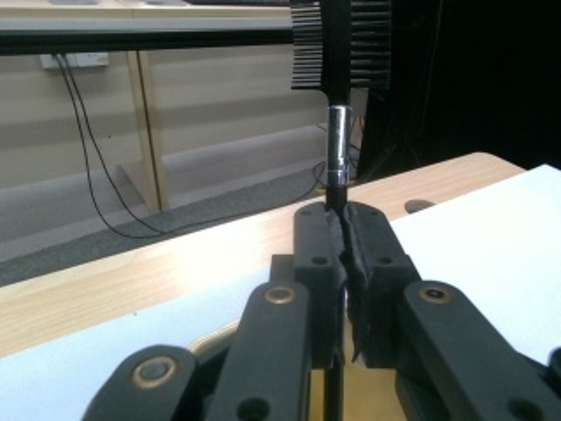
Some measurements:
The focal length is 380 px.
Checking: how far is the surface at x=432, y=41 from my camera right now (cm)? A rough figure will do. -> Around 128 centimetres.
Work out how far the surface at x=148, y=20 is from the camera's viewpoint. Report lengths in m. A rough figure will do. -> Roughly 0.95 metres from the viewpoint.
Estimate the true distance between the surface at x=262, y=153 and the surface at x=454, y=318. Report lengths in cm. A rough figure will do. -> roughly 167 centimetres
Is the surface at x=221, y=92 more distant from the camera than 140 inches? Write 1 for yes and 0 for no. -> 0
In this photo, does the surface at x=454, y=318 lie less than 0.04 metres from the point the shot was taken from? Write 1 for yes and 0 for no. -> 0
